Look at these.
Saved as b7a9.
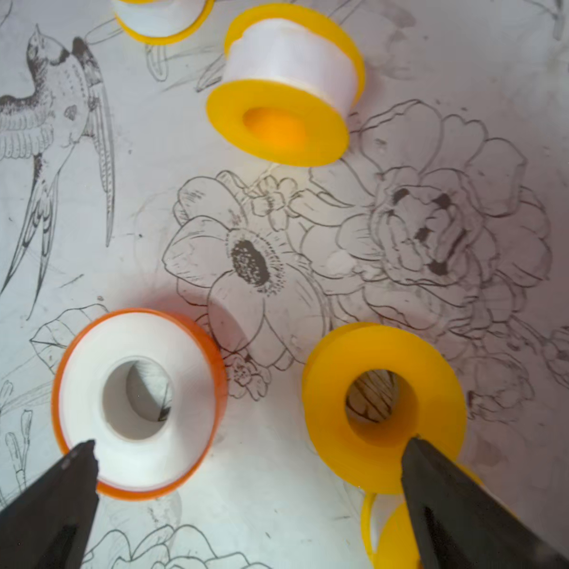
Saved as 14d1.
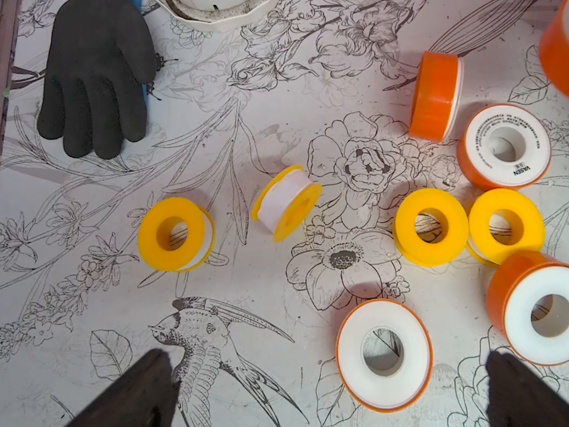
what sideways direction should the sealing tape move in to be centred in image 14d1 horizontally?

left

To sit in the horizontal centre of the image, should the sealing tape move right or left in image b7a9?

right

